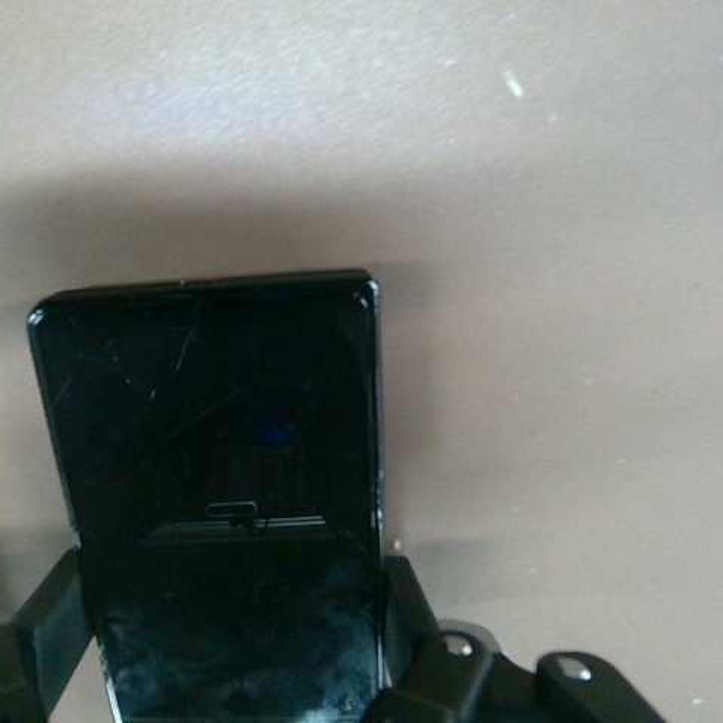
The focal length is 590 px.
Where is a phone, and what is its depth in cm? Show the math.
Pixel: (211, 405)
Endpoints: (69, 501), (380, 495)
Apparent size = √((380 - 69)² + (501 - 495)²) = 311 px
Physical size ≈ 6.8 cm
Depth = focal length · physical size / apparent size = 590 · 6.8 / 311 = 12.9 cm
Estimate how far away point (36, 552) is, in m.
0.146
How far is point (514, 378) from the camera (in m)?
0.134
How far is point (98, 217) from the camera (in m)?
0.121
